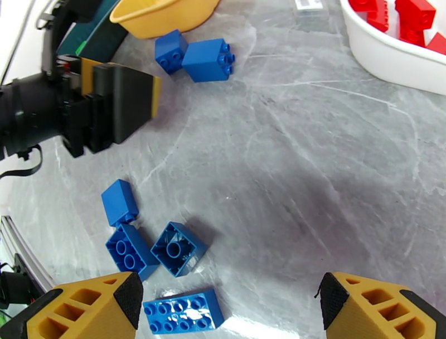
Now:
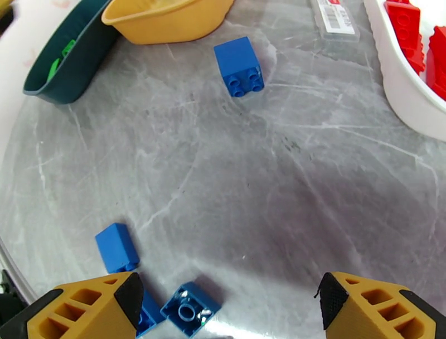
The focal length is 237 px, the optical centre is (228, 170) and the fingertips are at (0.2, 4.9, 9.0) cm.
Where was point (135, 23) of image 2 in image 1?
[139, 19]
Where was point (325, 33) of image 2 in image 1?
[296, 11]
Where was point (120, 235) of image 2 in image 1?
[123, 189]
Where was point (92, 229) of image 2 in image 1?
[99, 193]
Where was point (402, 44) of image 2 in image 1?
[361, 8]
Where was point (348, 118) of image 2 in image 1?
[318, 75]
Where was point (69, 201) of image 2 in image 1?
[81, 172]
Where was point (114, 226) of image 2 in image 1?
[118, 182]
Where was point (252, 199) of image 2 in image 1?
[234, 146]
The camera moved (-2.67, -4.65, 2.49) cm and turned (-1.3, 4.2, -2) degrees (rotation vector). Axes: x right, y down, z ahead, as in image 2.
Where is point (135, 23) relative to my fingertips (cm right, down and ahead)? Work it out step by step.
Match in image 1: (139, 19)
Lens distortion: too large to triangulate
Depth by eye ≈ 19.8 cm
Right of the camera ≈ -9.9 cm
Down from the camera ≈ -15.8 cm
From the fingertips = (right, down, depth) - fingertips = (-9.9, -15.8, 19.8) - (0.2, 4.9, 9.0) = (-10.1, -20.7, 10.8) cm
Between the fingers? no
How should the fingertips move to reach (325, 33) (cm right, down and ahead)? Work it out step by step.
Match in image 1: (296, 11)
Lens distortion: small
With the camera's turn undone = (296, 11) rotated by (1.3, -4.2, 2) degrees = (284, 8)
Parallax in x = 284 - 325 = -41 px
Pixels from centre = 284 - 228 = 56 px
Depth = (focal length * move right - pixels from centre * move ahead) / parallax = (237 * (-2.67) - 56 * 2.49) / (-41) = (-632.79 - 139.44) / (-41) = -772.23 / (-41) = 18.8 cm
Right of the camera ≈ 9.7 cm
Down from the camera ≈ -13.6 cm
From the fingertips = (right, down, depth) - fingertips = (9.7, -13.6, 18.8) - (0.2, 4.9, 9.0) = (9.5, -18.5, 9.8) cm
Between the fingers? no
